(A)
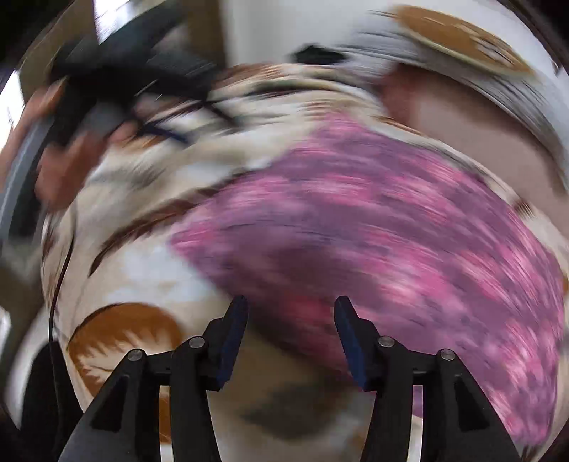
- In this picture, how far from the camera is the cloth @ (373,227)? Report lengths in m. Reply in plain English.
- Roughly 0.162 meters.
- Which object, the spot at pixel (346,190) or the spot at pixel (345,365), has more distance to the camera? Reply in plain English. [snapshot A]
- The farther one is the spot at pixel (346,190).
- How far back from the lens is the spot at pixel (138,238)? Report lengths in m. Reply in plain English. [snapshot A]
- The depth is 0.180 meters.
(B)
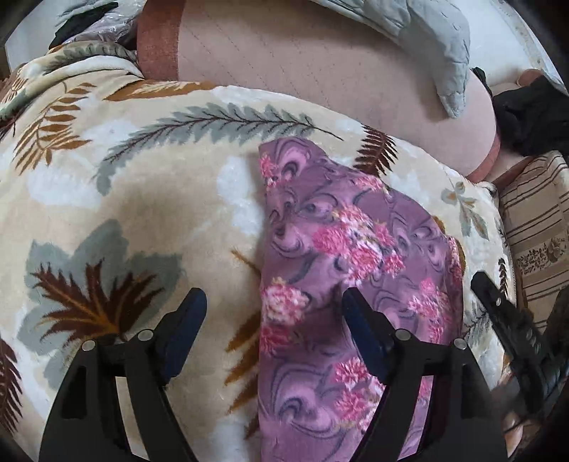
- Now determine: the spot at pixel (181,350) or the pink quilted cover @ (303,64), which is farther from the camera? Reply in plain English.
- The pink quilted cover @ (303,64) is more distant.
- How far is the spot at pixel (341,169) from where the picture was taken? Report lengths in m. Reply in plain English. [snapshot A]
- Maybe 0.212 meters.
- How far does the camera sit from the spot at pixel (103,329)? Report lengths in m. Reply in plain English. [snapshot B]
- Estimated at 0.101 meters.
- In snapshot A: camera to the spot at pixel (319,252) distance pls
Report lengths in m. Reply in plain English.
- Close to 0.158 meters.
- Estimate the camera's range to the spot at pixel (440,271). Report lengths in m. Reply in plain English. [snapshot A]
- The spot at pixel (440,271) sits about 0.138 meters away.
